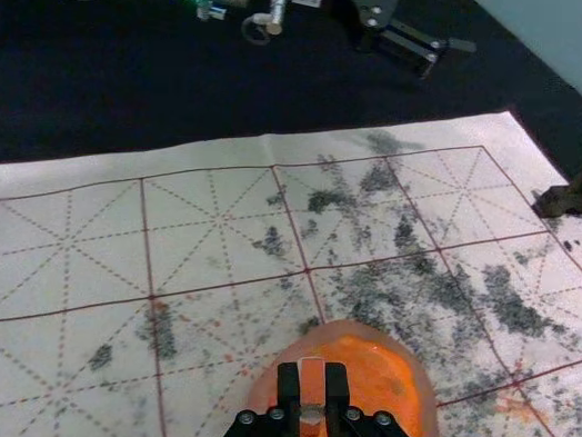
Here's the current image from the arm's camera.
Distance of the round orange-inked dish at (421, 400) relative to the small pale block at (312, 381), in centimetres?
~10.2 cm
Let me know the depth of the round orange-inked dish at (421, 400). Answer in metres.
~0.221 m
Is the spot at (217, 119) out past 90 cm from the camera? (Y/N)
N
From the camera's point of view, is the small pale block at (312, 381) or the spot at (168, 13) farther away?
the spot at (168, 13)
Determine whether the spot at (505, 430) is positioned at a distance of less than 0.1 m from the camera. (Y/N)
N
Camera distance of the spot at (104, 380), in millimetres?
~226 mm
